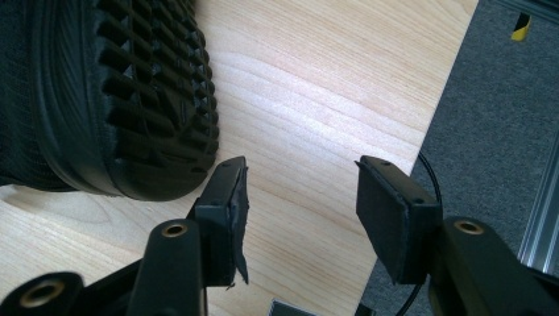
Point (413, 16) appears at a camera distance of 19.6 cm.
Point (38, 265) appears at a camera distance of 15.2 cm.
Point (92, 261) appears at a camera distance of 15.3 cm.
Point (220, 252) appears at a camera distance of 7.4 cm.
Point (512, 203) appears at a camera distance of 83.4 cm.
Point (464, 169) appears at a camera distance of 85.2 cm.
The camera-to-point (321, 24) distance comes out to 19.3 cm.
